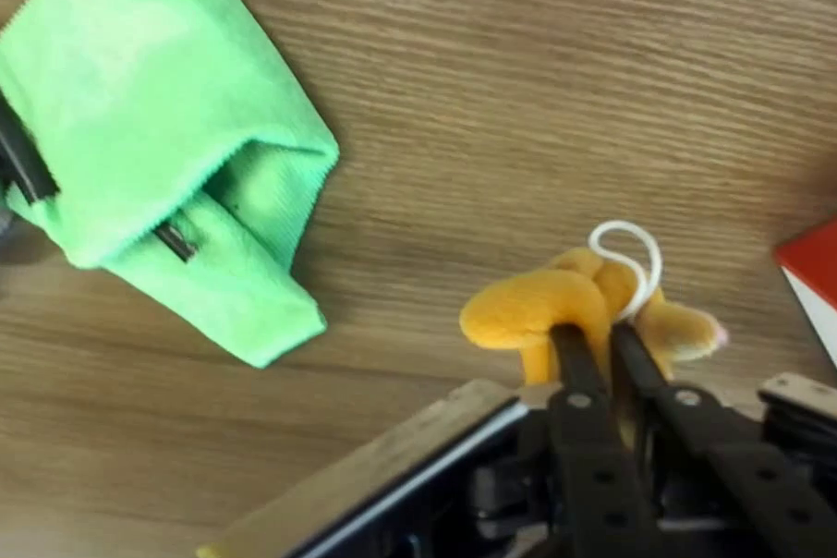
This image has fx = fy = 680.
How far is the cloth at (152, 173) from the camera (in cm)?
27.8
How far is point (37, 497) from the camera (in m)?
0.35
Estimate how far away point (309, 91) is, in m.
0.26
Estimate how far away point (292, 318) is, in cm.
28.8
